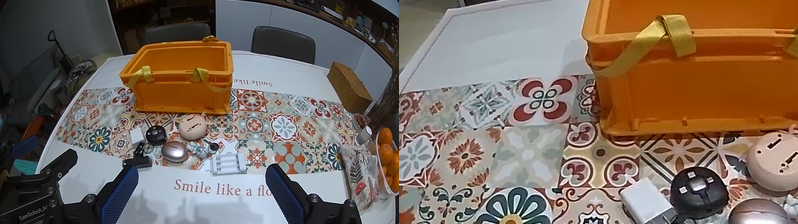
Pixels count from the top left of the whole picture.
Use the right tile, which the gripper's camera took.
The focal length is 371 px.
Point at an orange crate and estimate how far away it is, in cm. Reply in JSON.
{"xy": [716, 73], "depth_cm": 37.0}
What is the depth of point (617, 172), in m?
0.42
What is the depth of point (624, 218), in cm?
37.8
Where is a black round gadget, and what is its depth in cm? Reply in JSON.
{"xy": [698, 191], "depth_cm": 36.0}
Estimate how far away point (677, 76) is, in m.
0.37
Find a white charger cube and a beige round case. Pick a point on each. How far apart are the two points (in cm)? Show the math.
White charger cube: pixel (648, 207), depth: about 35.8 cm
Beige round case: pixel (778, 159), depth: about 36.6 cm
Gap across the image: about 14.4 cm
Depth gap = 36.6 - 35.8 = 0.8 cm
Distance = sqrt(gap across the image^2 + depth gap^2) = sqrt(14.4^2 + 0.8^2) = 14.4 cm
